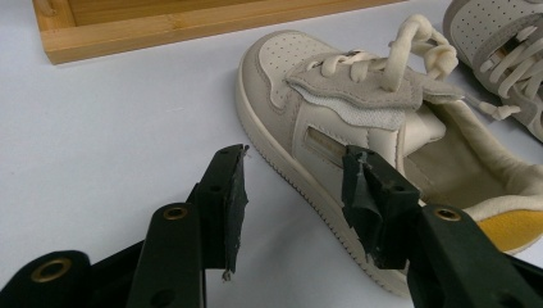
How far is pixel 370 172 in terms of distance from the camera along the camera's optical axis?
0.081 metres

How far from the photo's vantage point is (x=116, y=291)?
6.1cm

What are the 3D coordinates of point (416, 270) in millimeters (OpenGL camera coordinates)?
(37, -30, -71)

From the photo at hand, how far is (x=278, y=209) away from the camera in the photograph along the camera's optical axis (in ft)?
0.475

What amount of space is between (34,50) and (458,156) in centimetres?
25.0

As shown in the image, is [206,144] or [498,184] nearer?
[498,184]

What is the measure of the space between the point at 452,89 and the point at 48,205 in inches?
7.23

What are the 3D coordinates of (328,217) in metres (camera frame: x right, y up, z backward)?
(0.028, -0.032, -0.139)

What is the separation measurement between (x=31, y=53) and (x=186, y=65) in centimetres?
9.4

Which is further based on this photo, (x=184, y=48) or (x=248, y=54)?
(x=184, y=48)

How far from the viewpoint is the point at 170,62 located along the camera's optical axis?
18.8 centimetres

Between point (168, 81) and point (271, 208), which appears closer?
point (271, 208)

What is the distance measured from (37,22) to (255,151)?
16.4 centimetres

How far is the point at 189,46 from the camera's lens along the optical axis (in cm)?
20.0

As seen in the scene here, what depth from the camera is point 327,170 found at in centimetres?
11.7

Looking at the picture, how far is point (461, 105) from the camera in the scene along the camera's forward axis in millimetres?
119

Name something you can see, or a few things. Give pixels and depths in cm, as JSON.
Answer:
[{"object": "upright shoe", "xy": [336, 117], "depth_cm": 11.6}]

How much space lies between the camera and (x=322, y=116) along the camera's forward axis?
0.394 feet
